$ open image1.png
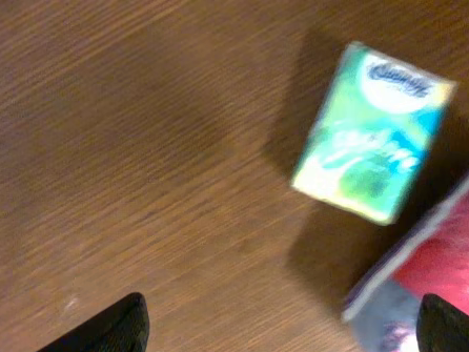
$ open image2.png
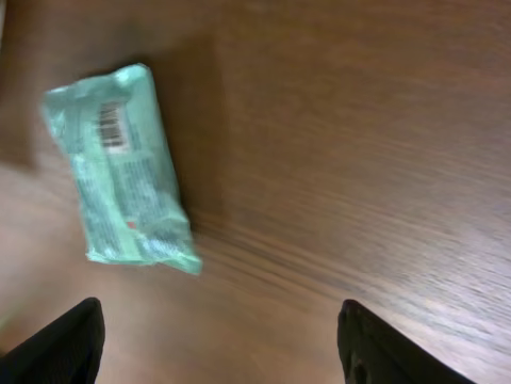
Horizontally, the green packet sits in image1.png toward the right.
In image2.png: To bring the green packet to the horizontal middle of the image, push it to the right.
